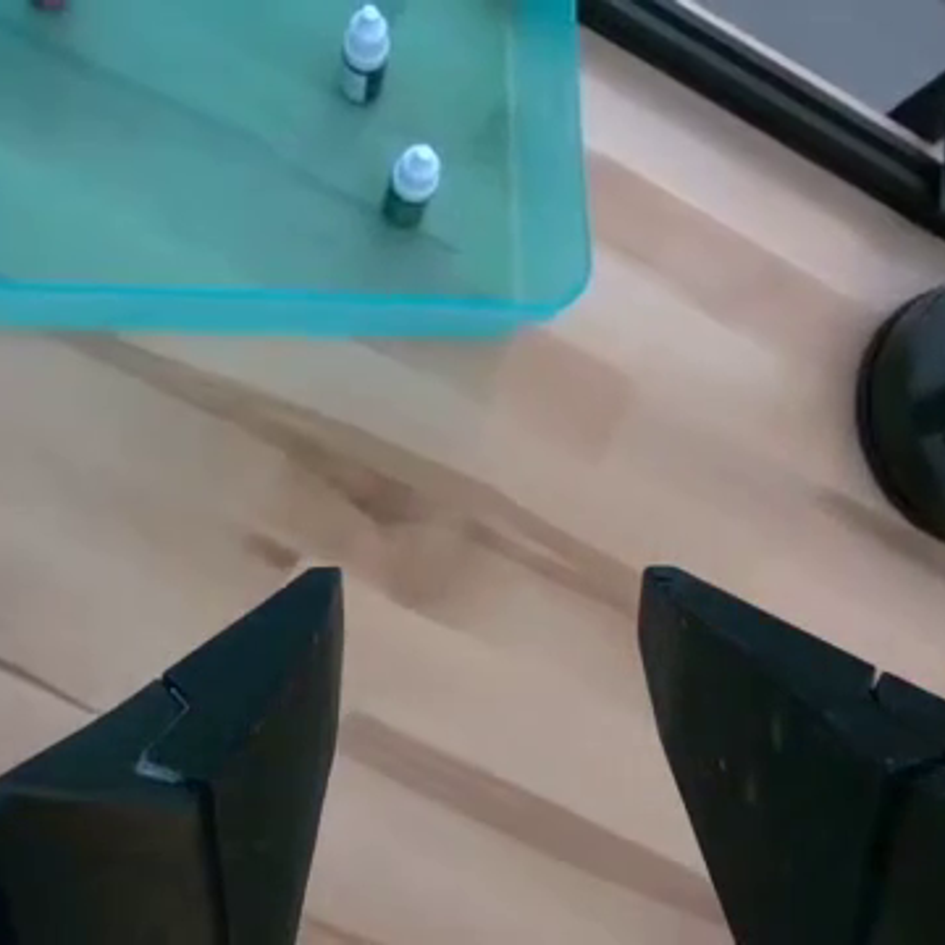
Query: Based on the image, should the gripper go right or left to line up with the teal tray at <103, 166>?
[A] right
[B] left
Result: [B]
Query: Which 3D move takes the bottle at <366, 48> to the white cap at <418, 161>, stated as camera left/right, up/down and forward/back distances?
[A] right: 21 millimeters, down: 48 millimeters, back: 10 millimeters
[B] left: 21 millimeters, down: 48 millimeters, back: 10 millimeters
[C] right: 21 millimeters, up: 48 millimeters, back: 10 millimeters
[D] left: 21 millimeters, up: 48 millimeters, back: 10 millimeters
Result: [A]
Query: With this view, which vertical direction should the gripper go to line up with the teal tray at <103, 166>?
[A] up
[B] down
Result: [A]
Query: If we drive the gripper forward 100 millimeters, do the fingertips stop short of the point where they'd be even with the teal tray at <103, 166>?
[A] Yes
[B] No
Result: [A]
